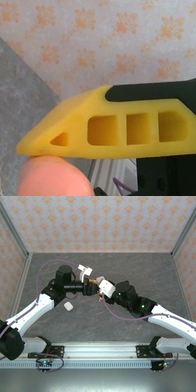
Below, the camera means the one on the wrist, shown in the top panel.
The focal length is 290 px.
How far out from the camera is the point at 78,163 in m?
0.611

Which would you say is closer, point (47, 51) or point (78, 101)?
point (78, 101)

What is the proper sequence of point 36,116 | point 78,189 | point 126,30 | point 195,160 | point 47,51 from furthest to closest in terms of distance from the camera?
point 47,51, point 126,30, point 36,116, point 195,160, point 78,189

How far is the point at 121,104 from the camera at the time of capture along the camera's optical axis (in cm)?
10.2

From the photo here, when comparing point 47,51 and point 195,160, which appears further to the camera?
point 47,51

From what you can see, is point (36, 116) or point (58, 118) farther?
point (36, 116)

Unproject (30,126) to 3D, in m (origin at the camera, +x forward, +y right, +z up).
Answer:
(0.553, -0.132, -0.057)

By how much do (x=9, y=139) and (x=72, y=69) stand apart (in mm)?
297

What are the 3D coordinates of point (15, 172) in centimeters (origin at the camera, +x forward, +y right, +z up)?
(45.4, -13.4, -12.4)

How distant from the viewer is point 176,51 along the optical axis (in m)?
0.682

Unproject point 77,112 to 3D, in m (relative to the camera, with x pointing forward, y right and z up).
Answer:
(0.099, -0.007, -0.005)

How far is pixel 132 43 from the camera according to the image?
0.686m

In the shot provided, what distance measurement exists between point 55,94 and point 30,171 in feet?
2.059

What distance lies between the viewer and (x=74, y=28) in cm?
68.7

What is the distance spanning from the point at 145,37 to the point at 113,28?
0.072 metres

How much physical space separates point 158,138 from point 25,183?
50mm

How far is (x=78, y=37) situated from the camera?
69.4 centimetres

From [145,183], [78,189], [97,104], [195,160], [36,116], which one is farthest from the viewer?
[36,116]

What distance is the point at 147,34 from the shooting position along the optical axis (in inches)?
26.52

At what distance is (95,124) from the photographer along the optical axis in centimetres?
10.9

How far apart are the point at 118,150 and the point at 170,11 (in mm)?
599

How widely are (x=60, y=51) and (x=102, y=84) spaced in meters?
0.132

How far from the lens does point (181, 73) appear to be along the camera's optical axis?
0.702 metres
